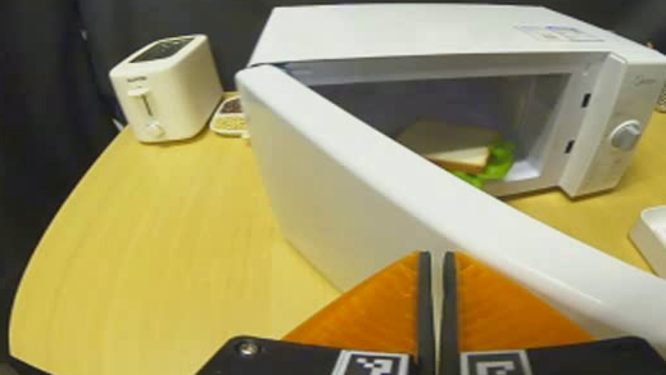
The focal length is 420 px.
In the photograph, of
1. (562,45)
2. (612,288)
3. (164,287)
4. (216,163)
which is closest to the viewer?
(612,288)

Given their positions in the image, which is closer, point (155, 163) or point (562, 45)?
point (562, 45)

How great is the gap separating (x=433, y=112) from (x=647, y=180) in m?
0.34

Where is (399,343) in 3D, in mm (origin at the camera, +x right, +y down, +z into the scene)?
(14, 46, 97)

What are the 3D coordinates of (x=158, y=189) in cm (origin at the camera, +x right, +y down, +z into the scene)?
(-24.9, 1.4, 54.8)

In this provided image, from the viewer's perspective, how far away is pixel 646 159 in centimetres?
49.8

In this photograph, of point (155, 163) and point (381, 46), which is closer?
point (381, 46)

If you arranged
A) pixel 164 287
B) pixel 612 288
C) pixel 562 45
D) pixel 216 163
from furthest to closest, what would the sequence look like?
pixel 216 163, pixel 164 287, pixel 562 45, pixel 612 288

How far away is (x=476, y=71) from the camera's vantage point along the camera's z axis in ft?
1.05

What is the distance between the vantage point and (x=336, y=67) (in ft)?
1.01

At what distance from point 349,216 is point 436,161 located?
0.712 ft

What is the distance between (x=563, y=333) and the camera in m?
0.09

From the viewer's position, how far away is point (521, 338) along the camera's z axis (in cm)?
9.2

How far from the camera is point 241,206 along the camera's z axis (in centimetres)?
51.6

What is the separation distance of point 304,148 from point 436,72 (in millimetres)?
155

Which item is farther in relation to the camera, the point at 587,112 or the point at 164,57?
the point at 164,57

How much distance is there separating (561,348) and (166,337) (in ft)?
1.21

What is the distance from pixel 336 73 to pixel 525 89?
0.26 metres

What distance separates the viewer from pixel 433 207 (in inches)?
6.29

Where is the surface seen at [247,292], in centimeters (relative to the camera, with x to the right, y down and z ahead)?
(-9.0, 12.1, 39.9)

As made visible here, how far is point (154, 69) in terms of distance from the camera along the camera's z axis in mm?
562

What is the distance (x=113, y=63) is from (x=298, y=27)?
59.5 cm

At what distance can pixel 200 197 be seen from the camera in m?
0.53
